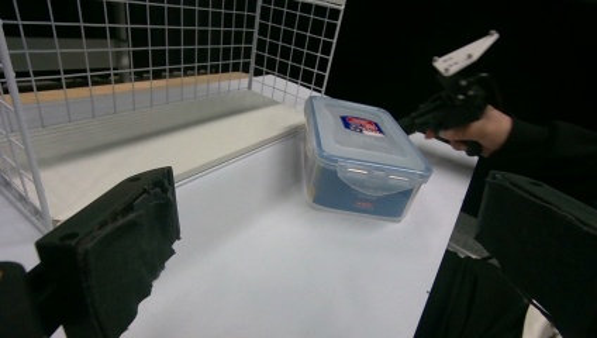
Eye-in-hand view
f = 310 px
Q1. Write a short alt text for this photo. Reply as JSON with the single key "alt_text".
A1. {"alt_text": "A clear plastic box on a white table beside a wire rack, with dark gripper fingers at the edges and a hand holding a device in the background."}

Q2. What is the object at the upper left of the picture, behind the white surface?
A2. A white wire rack

Q3. Of the two, the blue-rimmed snap lid at (362, 134) and the spot at pixel (452, 166), which one is farther back?
A3. Probably the spot at pixel (452, 166).

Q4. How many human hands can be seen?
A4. One hand

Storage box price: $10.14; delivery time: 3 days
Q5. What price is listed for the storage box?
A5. The listed price of the storage box is $10.14.

Q6. What is the distance between the camera and the spot at pixel (449, 59)? A rough figure will do.
A6. The depth is 407mm.

Q7. Say which is nearer to the lens: the spot at pixel (258, 309) or the spot at pixel (71, 316).
A7. That's the spot at pixel (71, 316).

Q8. At what distance from the camera does the spot at pixel (462, 107) appear? A rough figure will do.
A8. It's roughly 410mm from the lens.

